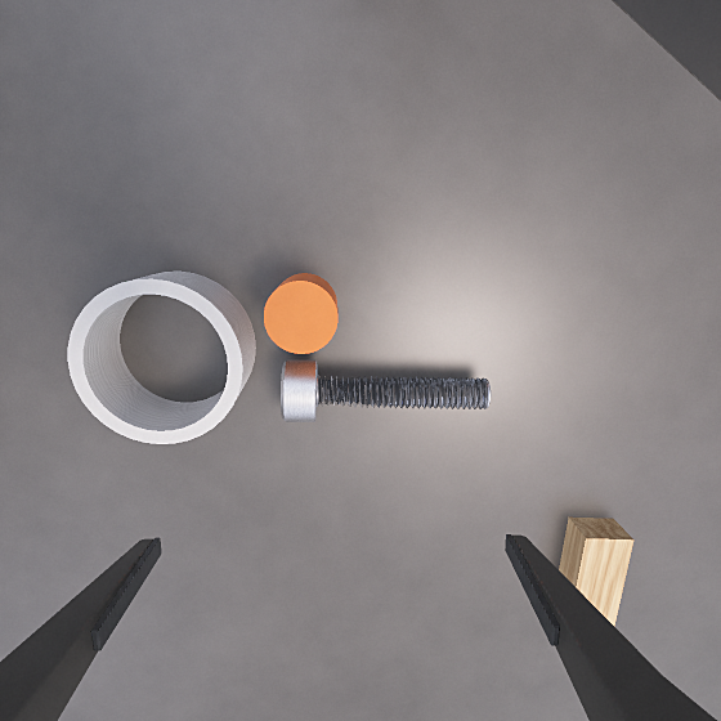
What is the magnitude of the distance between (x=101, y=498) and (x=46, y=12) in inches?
11.31

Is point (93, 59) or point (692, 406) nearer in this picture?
point (93, 59)

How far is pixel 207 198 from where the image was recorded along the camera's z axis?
299 mm

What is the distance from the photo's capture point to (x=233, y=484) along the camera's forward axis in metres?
0.346

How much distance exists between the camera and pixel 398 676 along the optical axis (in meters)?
0.393

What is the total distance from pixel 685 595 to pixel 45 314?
490mm

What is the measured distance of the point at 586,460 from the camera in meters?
0.354

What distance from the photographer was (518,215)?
0.310 m

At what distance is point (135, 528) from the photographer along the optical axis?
0.351 metres

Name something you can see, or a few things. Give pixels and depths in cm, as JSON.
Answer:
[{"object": "block", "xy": [598, 561], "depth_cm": 34.5}, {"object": "cylinder", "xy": [301, 313], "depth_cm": 27.3}, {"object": "bolt", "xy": [376, 392], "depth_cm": 30.8}]

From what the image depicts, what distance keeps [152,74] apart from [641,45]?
0.275 metres

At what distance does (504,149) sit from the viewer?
0.984 ft

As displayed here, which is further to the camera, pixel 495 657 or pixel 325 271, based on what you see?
pixel 495 657

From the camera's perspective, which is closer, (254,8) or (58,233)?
(254,8)

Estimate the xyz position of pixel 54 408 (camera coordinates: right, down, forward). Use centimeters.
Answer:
(-19.5, 3.1, 32.6)

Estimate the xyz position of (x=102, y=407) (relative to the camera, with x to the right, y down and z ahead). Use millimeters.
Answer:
(-140, 26, 278)

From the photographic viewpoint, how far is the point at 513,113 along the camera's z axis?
29.5 centimetres

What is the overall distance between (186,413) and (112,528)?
11.3cm
